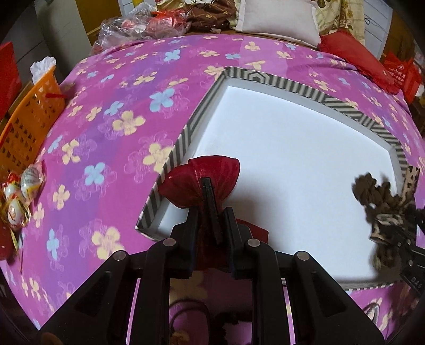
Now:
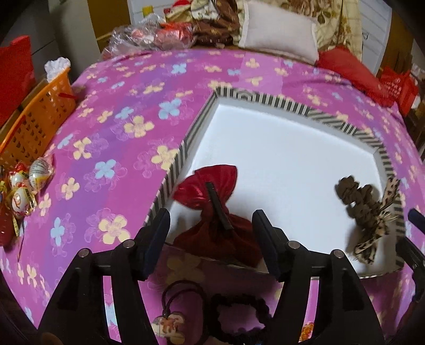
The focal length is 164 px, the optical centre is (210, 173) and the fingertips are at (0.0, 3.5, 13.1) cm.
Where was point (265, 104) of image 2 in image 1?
[279, 88]
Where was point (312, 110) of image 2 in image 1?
[329, 97]
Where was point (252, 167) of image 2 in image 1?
[261, 162]
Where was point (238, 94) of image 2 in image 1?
[249, 75]
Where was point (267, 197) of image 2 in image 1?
[277, 196]
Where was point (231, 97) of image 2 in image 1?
[242, 78]
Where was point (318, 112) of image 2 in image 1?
[335, 100]
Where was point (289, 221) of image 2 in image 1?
[302, 226]
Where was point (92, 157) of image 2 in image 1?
[81, 161]
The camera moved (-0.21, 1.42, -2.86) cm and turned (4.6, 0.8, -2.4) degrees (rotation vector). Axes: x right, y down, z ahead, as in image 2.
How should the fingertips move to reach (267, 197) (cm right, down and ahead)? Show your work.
Match in image 1: (277, 196)
Lens distortion: too large to triangulate
Estimated depth ≈ 17.0 cm
Right of the camera ≈ 6.3 cm
Down from the camera ≈ 2.5 cm
Offset = (right, down, depth) − fingertips = (6.3, 2.5, 17.0) − (0.0, 3.5, 13.1) = (6.3, -1.0, 3.9) cm
Between the fingers? no
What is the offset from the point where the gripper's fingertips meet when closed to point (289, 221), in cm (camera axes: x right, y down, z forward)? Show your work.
Match in image 1: (302, 226)
Lens distortion: too large to triangulate
Estimated depth ≈ 15.4 cm
Right of the camera ≈ 8.4 cm
Down from the camera ≈ 5.0 cm
Offset = (right, down, depth) − fingertips = (8.4, 5.0, 15.4) − (0.0, 3.5, 13.1) = (8.4, 1.5, 2.3) cm
Between the fingers? no
